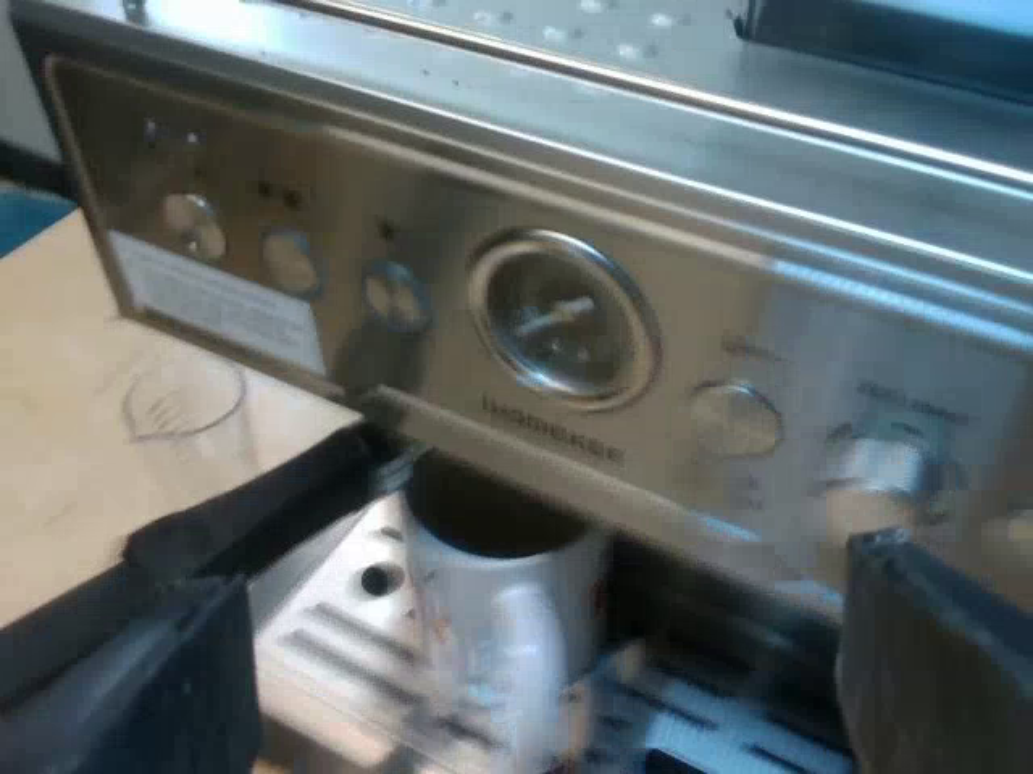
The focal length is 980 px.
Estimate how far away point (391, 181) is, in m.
0.217
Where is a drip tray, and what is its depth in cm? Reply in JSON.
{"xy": [342, 681], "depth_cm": 40.7}
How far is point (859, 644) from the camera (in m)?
0.108
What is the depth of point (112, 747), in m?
0.078
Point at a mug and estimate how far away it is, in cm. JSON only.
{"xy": [507, 571], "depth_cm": 34.5}
